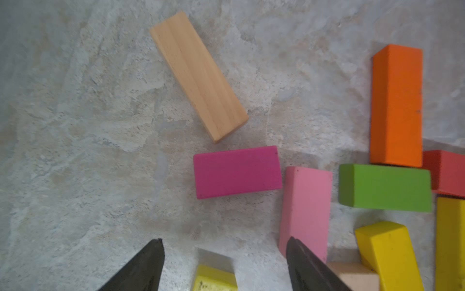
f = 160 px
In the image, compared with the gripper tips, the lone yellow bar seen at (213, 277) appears lower.
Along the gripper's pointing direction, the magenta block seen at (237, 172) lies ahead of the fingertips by 2.7 cm.
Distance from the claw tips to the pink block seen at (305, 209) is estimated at 5.6 cm.
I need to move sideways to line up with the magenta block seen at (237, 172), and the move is 0.7 cm right.
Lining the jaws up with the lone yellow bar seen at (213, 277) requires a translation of 0.8 cm left and 2.7 cm down.
